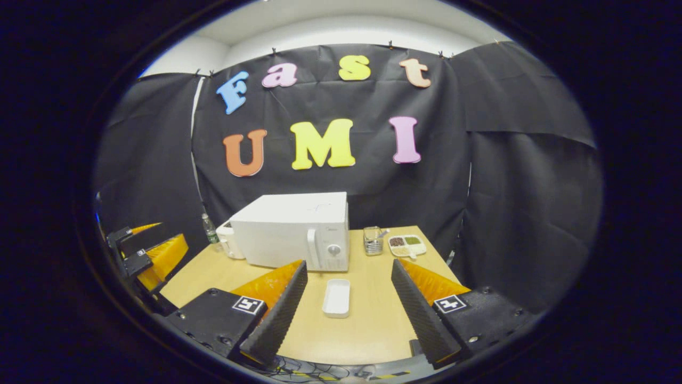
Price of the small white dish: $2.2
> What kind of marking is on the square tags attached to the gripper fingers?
They have a black and white blocky pattern, like a printed marker code.
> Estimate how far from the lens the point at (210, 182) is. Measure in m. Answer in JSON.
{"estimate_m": 0.912}
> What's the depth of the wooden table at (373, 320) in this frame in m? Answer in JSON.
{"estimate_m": 0.348}
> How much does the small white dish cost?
$2.2
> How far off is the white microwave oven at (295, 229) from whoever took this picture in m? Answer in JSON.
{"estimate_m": 0.511}
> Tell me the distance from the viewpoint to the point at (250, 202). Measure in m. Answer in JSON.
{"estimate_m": 0.989}
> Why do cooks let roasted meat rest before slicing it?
To help it keep its juices
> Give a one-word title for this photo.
Robotics
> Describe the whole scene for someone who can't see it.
A gripper with two black and orange fingers reaches over a light wooden table holding a white microwave, an empty white dish, a small holder and a divided tray of food. Behind the table hangs a black curtain with colourful letters spelling "Fast UMI".
